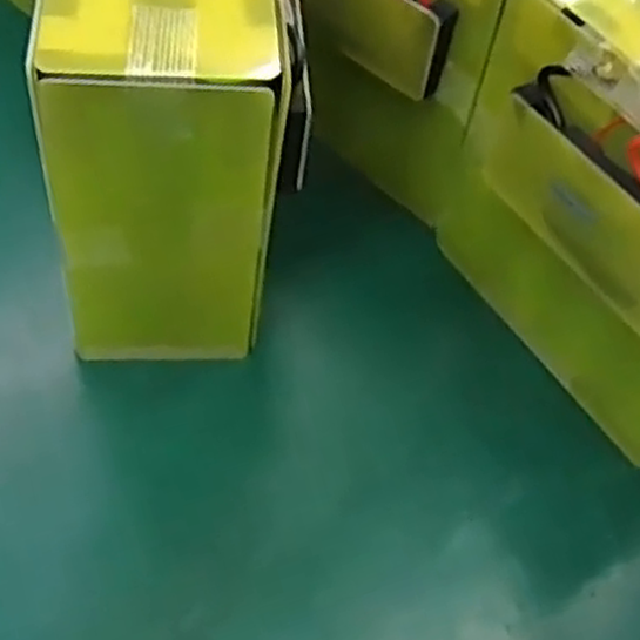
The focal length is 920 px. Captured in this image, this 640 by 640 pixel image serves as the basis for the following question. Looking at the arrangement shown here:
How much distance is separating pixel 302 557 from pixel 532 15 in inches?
8.10

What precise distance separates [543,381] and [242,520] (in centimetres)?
14.0

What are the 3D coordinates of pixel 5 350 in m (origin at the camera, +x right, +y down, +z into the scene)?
(-0.127, 0.012, 0.375)

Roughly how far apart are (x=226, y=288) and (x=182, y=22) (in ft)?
0.334

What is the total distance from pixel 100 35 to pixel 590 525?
0.808 ft

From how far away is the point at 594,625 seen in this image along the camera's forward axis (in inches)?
12.93

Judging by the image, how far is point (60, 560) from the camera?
1.078 feet

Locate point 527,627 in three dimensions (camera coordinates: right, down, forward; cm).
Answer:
(7.2, 10.6, 32.2)

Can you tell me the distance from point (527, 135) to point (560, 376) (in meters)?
0.118

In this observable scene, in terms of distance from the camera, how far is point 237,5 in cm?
27.8

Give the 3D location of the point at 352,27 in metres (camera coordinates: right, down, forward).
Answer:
(0.013, -0.119, 0.371)

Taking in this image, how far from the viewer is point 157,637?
31.3 centimetres

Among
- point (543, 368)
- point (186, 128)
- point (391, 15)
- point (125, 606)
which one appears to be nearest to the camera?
point (186, 128)

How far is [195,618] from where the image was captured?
0.318m

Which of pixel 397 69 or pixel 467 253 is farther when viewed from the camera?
pixel 467 253

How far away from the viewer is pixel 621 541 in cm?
34.8

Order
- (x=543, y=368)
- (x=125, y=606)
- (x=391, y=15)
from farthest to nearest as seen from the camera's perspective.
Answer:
1. (x=543, y=368)
2. (x=391, y=15)
3. (x=125, y=606)

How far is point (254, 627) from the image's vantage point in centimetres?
31.6

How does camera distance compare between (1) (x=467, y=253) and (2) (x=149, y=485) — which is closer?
(2) (x=149, y=485)

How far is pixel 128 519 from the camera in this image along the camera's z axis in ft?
1.114

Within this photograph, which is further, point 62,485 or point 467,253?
point 467,253

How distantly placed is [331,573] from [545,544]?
0.265 feet

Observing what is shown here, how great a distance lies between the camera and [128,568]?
12.94 inches
